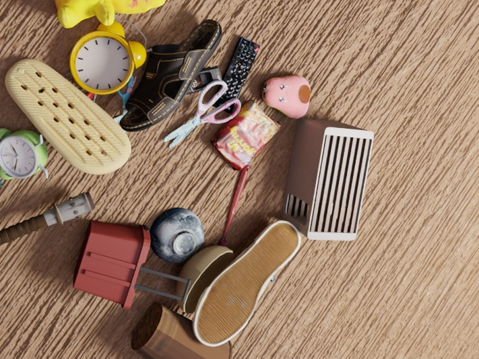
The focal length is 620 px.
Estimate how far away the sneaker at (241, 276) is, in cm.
126.6
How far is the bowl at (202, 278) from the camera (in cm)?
123.6
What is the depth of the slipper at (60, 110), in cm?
110.6
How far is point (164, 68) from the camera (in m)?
1.100
